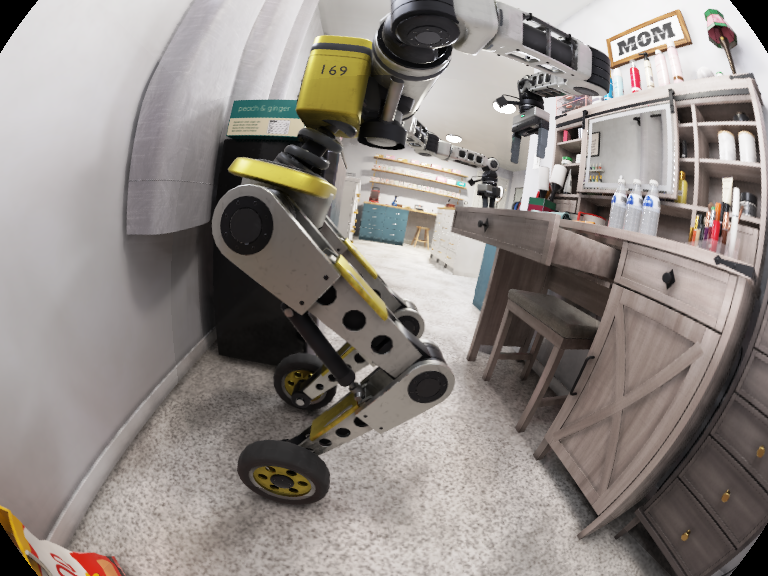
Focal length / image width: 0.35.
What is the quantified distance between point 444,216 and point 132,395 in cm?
412.5

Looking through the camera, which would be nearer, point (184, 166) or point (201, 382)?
point (184, 166)

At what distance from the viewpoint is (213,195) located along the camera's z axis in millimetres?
847

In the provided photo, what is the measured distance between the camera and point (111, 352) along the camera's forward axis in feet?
1.409

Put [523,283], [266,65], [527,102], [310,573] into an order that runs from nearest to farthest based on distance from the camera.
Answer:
[310,573]
[527,102]
[266,65]
[523,283]

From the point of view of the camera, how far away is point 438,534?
1.473 feet

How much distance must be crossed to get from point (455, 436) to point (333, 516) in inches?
19.33

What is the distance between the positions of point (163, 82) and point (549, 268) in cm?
168.6

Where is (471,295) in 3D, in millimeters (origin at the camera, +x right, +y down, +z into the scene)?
(877, 75, 2625)

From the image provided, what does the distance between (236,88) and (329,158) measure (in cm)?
53.1

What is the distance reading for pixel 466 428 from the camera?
2.774 feet

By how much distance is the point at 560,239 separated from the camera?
50.6 cm

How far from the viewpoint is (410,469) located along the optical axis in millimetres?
654

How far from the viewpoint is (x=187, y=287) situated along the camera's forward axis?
827 mm

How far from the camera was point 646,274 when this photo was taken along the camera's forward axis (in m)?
0.425

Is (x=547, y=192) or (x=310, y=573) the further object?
(x=547, y=192)

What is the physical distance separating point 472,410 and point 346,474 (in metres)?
0.562

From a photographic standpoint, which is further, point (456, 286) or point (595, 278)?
point (456, 286)

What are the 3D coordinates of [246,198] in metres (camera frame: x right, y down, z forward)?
(-0.185, -0.120, 0.319)

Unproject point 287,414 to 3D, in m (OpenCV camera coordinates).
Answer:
(-0.316, 0.414, 0.784)

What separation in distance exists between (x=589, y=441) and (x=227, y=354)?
1.289 m

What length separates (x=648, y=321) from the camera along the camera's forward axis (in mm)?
407

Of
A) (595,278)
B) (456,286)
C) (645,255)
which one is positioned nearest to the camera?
(645,255)
